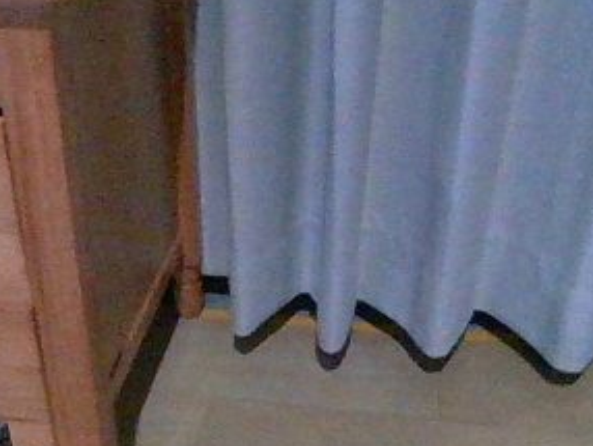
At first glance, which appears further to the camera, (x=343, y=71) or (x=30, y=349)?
(x=343, y=71)

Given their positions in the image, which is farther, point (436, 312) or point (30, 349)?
point (436, 312)

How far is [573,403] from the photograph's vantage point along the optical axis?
0.914 m

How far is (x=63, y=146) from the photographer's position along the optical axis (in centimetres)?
51.6

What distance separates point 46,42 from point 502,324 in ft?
2.359

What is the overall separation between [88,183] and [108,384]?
0.182m

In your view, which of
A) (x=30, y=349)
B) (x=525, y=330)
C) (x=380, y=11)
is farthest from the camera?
(x=525, y=330)

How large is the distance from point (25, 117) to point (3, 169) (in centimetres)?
4.4

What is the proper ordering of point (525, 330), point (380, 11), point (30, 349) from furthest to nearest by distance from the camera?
point (525, 330) > point (380, 11) > point (30, 349)

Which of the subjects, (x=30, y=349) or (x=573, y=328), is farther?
(x=573, y=328)

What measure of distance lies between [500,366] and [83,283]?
57.2 cm

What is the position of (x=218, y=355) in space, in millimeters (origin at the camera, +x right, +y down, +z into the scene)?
(-93, 159, 980)

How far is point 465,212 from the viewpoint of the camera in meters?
0.830

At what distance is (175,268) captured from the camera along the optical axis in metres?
0.935

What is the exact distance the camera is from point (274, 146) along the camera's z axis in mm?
856

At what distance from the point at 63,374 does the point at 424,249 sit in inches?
17.63

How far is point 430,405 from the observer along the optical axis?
2.984ft

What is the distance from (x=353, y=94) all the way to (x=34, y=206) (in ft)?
1.179

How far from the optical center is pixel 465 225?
0.837 meters

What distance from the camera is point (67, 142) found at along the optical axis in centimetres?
52.3

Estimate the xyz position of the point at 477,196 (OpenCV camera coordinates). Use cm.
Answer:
(17.8, -2.6, 82.2)

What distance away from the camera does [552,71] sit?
0.790 meters

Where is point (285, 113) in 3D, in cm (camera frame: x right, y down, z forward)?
(-1.2, -11.1, 84.8)
